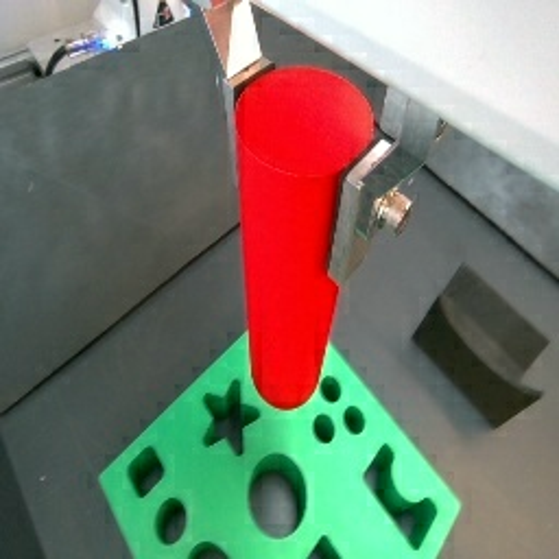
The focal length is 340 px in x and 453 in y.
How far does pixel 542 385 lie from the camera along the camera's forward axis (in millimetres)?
423

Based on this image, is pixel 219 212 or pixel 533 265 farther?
pixel 533 265

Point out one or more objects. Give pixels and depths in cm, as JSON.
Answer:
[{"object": "star cutout", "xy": [228, 415], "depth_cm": 37.0}, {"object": "green board", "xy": [153, 470], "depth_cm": 33.5}, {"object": "tall bright red cylinder", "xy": [291, 241], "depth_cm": 13.1}]

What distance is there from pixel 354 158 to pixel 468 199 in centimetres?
53.7

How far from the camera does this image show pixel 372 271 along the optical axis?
1.587 feet

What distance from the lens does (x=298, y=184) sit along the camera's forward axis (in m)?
0.114

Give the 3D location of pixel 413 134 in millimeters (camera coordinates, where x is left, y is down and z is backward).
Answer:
(-43, -34, -105)

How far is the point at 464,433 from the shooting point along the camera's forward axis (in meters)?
0.390

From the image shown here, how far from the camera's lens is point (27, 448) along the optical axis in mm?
347

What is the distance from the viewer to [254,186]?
4.91 inches

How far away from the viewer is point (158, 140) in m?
0.426

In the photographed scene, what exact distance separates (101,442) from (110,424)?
1.5 centimetres

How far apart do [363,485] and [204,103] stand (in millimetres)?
392

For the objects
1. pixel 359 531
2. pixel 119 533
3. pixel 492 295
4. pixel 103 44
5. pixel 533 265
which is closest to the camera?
pixel 359 531

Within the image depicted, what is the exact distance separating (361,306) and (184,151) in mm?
279

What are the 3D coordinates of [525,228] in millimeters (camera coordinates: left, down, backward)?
(-385, -61, -516)

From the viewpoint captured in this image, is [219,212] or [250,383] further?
[219,212]

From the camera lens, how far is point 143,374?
39.1 centimetres
